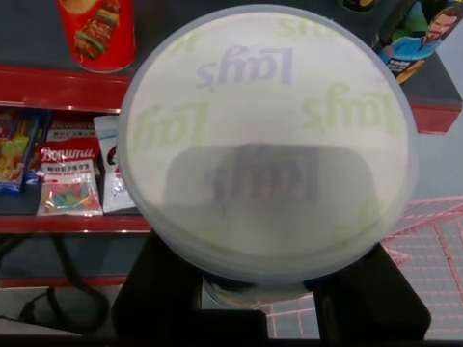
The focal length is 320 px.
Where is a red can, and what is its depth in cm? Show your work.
Location: (96, 19)
Edges: (67, 36), (133, 36)
Size in the image = 133 − 67 = 66 px
Physical size ≈ 5.9 cm
Distance = focal length × physical size / size in the image = 320 × 5.9 / 66 = 28.6 cm
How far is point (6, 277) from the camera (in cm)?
95.1
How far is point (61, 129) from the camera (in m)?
0.725
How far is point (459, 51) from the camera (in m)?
2.136
